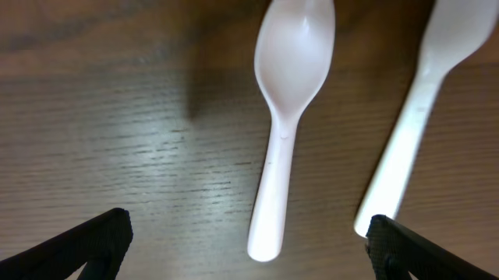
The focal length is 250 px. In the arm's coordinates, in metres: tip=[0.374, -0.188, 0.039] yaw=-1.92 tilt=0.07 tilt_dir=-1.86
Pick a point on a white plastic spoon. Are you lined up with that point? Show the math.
White plastic spoon: at (461, 23)
Spot straight below the gripper: (241, 164)
Offset right in the picture ≈ 0.093 m
Offset up in the picture ≈ 0.072 m
Picture right, in the arm's axes = (cos(yaw), sin(yaw)) = (cos(-1.92), sin(-1.92)) = (-0.342, -0.940)
Picture up, in the arm's axes = (-sin(yaw), cos(yaw)) = (0.940, -0.342)
Move = offset right × picture right + offset up × picture up = 0.093 × (-0.342, -0.940) + 0.072 × (0.940, -0.342) = (0.036, -0.112) m
New position = tip + move = (0.374, -0.188) + (0.036, -0.112) = (0.410, -0.300) m
Distance to move = √(0.036² + (-0.112)²) = 0.118 m
Lined up (within 0.02 m)? 0.118 ≥ 0.02, so no
